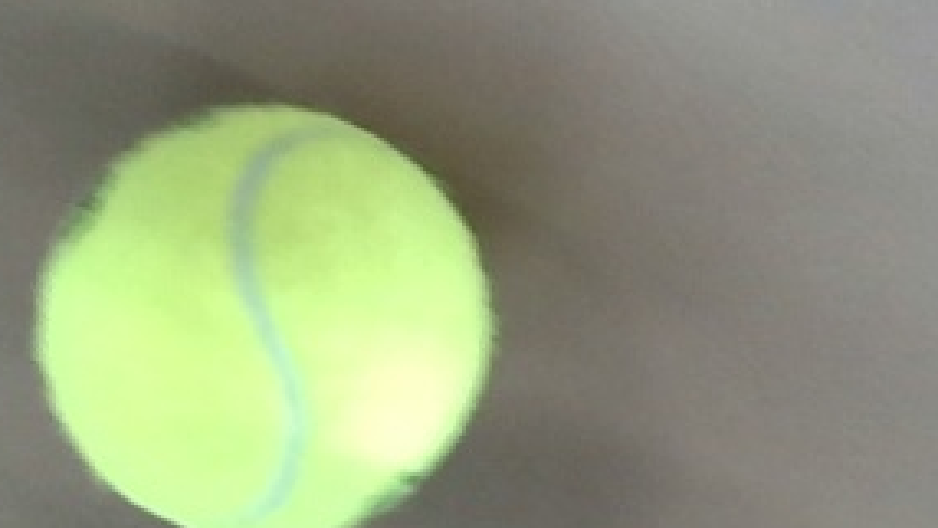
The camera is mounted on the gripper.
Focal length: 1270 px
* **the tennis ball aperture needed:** 64 mm
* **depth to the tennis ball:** 172 mm
